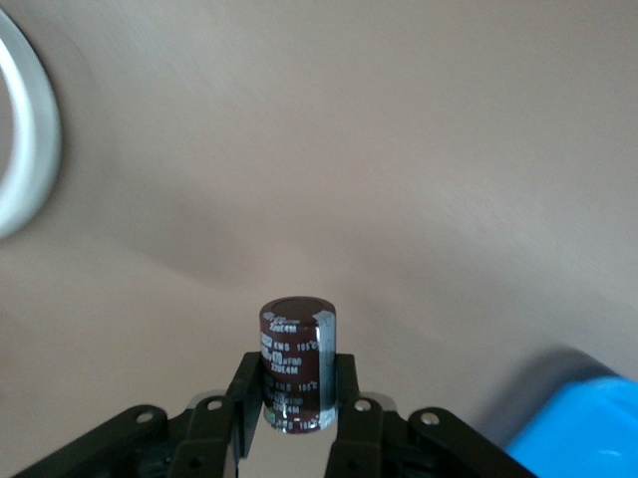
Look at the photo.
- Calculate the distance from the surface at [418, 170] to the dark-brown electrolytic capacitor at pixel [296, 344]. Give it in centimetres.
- roughly 14.9 centimeters
